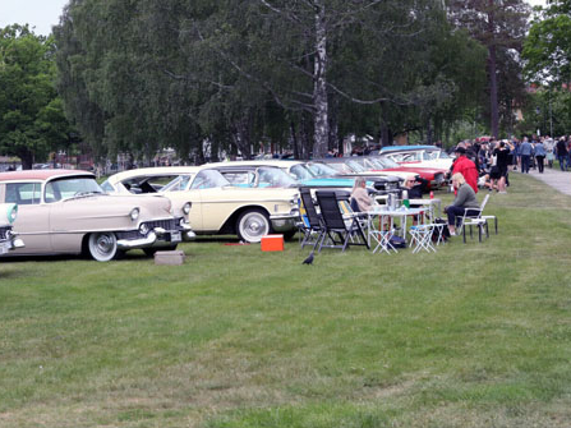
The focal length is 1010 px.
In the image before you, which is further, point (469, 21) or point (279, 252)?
point (469, 21)

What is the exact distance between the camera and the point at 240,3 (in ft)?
128

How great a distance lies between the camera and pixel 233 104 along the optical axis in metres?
41.0

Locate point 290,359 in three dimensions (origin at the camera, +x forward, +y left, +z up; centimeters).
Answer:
(858, -4, -124)

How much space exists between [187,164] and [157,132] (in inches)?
169

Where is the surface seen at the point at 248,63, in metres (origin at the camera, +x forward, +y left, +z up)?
(39.80, 1.46, 5.94)

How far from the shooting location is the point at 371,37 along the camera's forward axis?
39.6 meters

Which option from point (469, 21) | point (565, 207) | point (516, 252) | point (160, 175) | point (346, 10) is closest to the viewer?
point (516, 252)

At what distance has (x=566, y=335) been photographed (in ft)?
30.6

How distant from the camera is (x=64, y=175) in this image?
1765 centimetres

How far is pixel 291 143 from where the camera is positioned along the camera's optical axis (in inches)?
2407

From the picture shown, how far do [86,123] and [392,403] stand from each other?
56.0 meters

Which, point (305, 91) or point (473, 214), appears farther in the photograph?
point (305, 91)

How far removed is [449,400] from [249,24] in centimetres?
3296

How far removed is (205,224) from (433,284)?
778cm

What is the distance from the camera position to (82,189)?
17.6m

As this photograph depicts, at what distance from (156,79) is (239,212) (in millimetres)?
25417

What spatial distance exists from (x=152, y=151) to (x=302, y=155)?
8475 mm

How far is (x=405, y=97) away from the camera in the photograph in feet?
141

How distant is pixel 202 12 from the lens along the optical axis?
4211cm

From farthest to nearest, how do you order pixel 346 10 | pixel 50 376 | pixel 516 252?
1. pixel 346 10
2. pixel 516 252
3. pixel 50 376

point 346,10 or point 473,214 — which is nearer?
point 473,214

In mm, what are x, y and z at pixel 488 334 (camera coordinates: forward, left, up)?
(9464, -1900, -1123)
